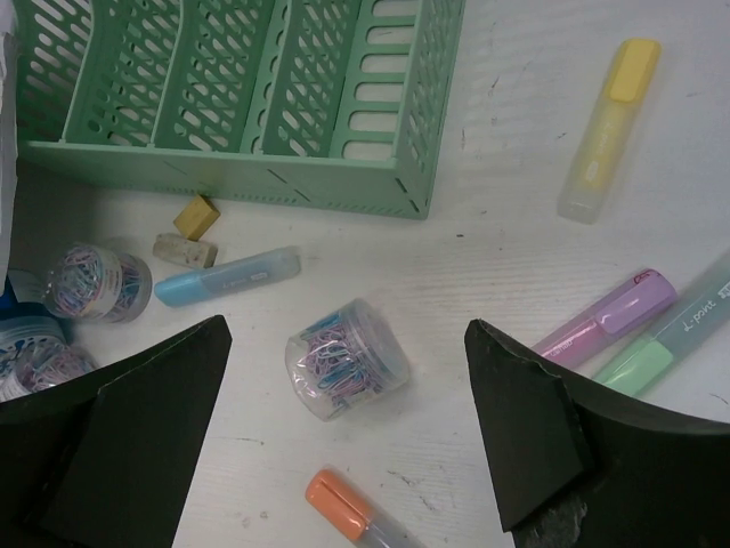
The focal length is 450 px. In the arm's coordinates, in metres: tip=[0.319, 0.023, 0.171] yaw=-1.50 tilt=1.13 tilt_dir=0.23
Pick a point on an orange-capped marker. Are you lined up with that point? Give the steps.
Orange-capped marker: pixel (338, 501)
Where the gripper would land if it went straight down: (430, 355)
Error right in the picture ≈ -0.058 m
Error up in the picture ≈ -0.091 m
Picture right, in the arm's axes = (cos(yaw), sin(yaw)) = (cos(-1.50), sin(-1.50)) = (0.071, -0.997)
Picture up, in the arm's axes = (-sin(yaw), cos(yaw)) = (0.997, 0.071)
Move = error right × picture right + error up × picture up = -0.058 × (0.071, -0.997) + (-0.091) × (0.997, 0.071) = (-0.095, 0.051) m
New position = tip + move = (0.319, 0.023) + (-0.095, 0.051) = (0.224, 0.074) m
Distance to move = √((-0.095)² + 0.051²) = 0.108 m
Lined up (within 0.02 m)? 0.108 ≥ 0.02, so no
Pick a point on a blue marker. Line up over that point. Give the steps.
Blue marker: pixel (272, 267)
Where the gripper would land if it went straight down: (430, 355)
Error right in the picture ≈ -0.110 m
Error up in the picture ≈ 0.063 m
Picture right, in the arm's axes = (cos(yaw), sin(yaw)) = (cos(-1.50), sin(-1.50)) = (0.071, -0.997)
Picture up, in the arm's axes = (-sin(yaw), cos(yaw)) = (0.997, 0.071)
Move = error right × picture right + error up × picture up = -0.110 × (0.071, -0.997) + 0.063 × (0.997, 0.071) = (0.055, 0.114) m
New position = tip + move = (0.319, 0.023) + (0.055, 0.114) = (0.374, 0.137) m
Distance to move = √(0.055² + 0.114²) = 0.127 m
Already lined up (within 0.02 m)? 0.127 ≥ 0.02, so no
